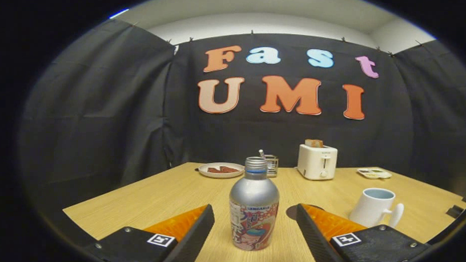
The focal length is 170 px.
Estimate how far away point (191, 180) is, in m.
0.534
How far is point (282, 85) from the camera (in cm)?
83.1
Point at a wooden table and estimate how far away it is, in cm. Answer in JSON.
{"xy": [166, 199], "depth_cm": 35.7}
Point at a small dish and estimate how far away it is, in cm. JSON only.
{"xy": [374, 173], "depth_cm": 56.2}
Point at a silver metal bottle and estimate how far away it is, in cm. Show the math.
Location: (254, 205)
Endpoints: (229, 203), (279, 203)
Span in the image = 279 - 229 = 50 px
Physical span ~ 5.2 cm
Distance = focal length * physical span / span in the image = 170 * 5.2 / 50 = 17.7 cm
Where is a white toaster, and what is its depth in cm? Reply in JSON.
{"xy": [317, 161], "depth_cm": 54.2}
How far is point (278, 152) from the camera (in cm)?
88.2
